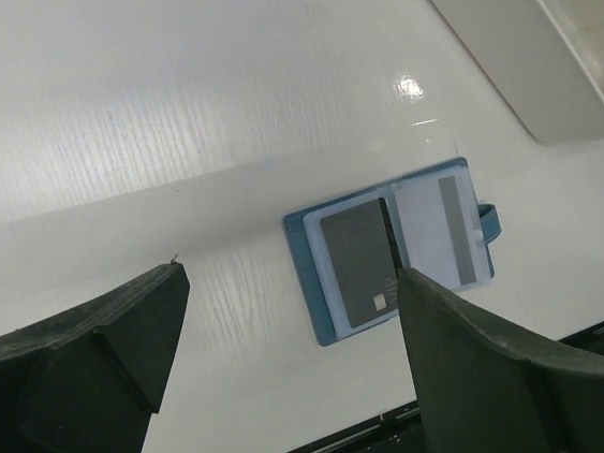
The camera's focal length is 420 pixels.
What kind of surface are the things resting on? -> A glossy white flat surface
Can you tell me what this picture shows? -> Two dark gripper fingers reach over a shiny white surface where an open blue card holder lies, with part of a pale object in the top right corner.
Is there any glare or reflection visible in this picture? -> Yes, soft reflections and a small bright spot of glare show on the shiny surface.
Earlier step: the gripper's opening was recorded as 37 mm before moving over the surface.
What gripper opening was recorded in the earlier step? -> The recorded gripper opening was 37 mm.
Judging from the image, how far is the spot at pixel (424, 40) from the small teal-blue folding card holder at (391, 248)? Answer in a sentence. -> The estimated distance from the small teal-blue folding card holder at (391, 248) to the spot at pixel (424, 40) is 162 mm.
